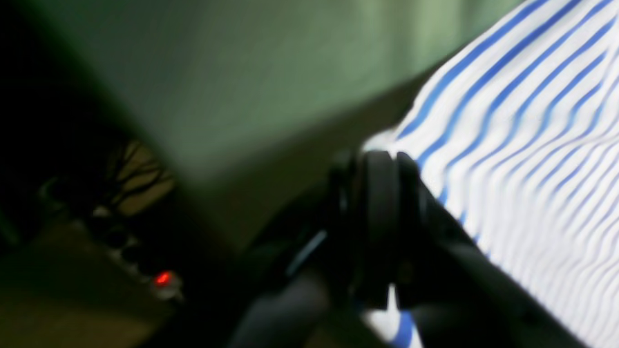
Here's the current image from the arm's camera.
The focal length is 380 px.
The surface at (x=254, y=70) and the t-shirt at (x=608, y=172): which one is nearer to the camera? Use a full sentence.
Checking the surface at (x=254, y=70) against the t-shirt at (x=608, y=172), the one with less depth is the surface at (x=254, y=70).

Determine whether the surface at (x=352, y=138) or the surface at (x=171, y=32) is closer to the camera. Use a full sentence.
Comparing the surface at (x=352, y=138) with the surface at (x=171, y=32), the nearer to the camera is the surface at (x=171, y=32).

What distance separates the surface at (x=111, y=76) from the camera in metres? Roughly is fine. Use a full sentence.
Along the camera's viewing axis, the surface at (x=111, y=76) is 0.17 meters out.

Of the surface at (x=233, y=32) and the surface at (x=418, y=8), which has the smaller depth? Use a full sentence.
Between the surface at (x=233, y=32) and the surface at (x=418, y=8), the one more in the foreground is the surface at (x=233, y=32).

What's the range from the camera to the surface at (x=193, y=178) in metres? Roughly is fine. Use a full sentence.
The distance from the camera to the surface at (x=193, y=178) is 0.18 meters.

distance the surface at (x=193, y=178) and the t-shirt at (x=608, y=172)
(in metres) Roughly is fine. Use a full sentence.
Between the surface at (x=193, y=178) and the t-shirt at (x=608, y=172), the distance is 0.32 meters.

